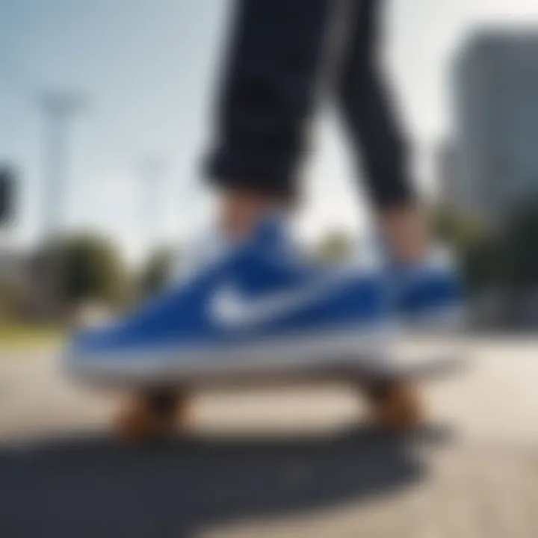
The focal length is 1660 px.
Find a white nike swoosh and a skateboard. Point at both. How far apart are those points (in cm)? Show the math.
White nike swoosh: pixel (264, 305), depth ~ 148.1 cm
Skateboard: pixel (362, 376), depth ~ 154.8 cm
Gap across the image ~ 11.4 cm
Depth gap = 154.8 - 148.1 = 6.7 cm
Distance = sqrt(gap across the image**2 + depth gap**2) = sqrt(11.4**2 + 6.7**2) = 13.2 cm
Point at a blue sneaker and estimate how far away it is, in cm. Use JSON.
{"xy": [240, 319], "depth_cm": 146.5}
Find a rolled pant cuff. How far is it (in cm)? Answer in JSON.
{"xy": [252, 174], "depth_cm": 143.0}
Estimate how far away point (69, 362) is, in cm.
147.3
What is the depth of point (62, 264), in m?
1.428
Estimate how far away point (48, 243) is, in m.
1.363
